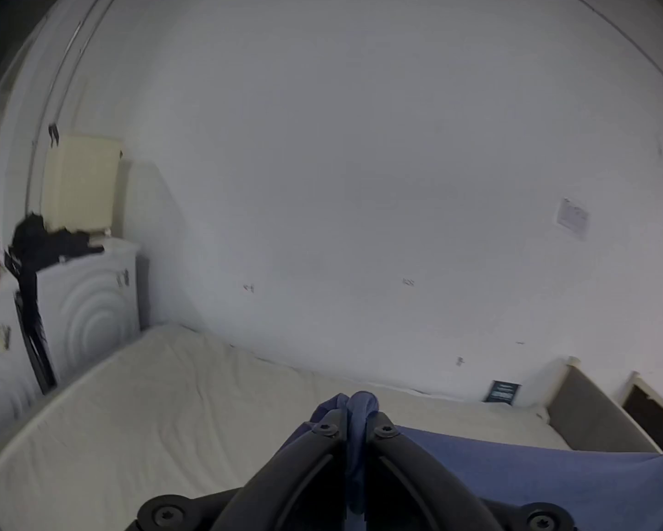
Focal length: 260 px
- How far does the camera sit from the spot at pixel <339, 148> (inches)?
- 37.6 in
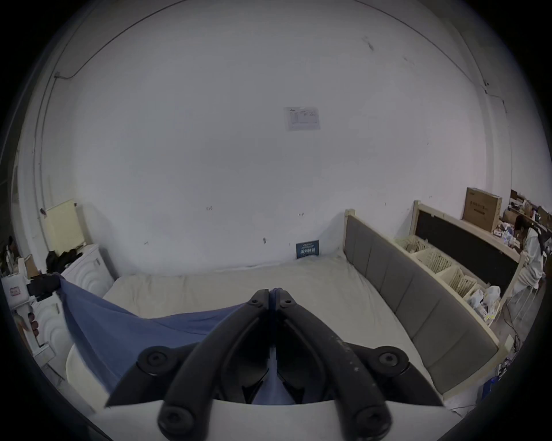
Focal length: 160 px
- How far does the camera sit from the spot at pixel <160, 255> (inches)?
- 43.0 in
